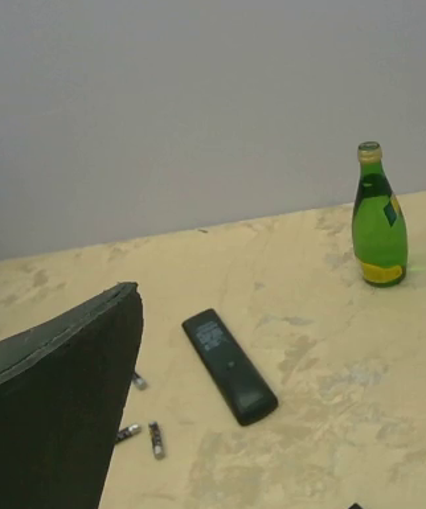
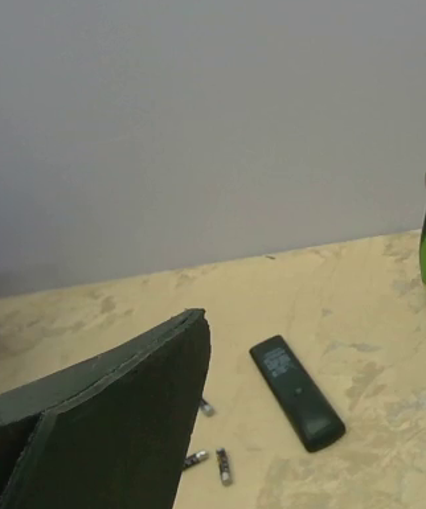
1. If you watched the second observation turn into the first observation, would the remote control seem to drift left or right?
Left
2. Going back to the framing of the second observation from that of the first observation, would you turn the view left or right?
Left
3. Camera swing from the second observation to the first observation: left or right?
Right
